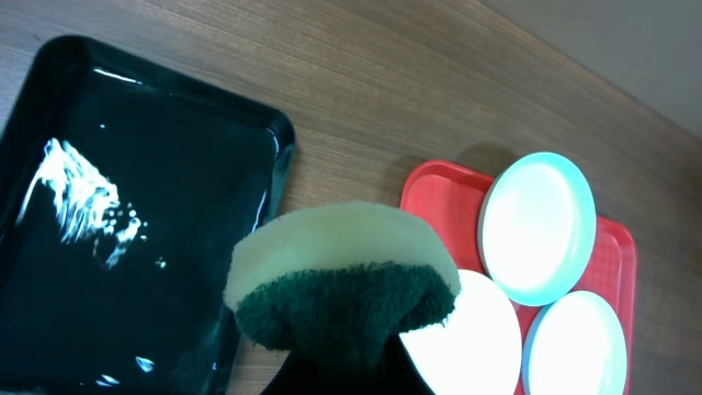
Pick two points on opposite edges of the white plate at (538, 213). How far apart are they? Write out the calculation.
Real span ≈ 18.3 cm
Edge pixels: (529, 305), (544, 152)
Span in pixels = √((544 − 529)² + (305 − 152)²) = 154 px
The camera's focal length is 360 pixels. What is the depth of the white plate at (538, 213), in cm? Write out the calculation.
Depth = focal length × real span / span in pixels = 360 × 18.3 / 154 = 42.8 cm
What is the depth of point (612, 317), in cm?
47.5
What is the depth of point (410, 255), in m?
0.067
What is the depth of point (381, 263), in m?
0.063
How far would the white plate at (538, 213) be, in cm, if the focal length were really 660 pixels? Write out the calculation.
Depth = focal length × real span / span in pixels = 660 × 18.3 / 154 = 78.4 cm
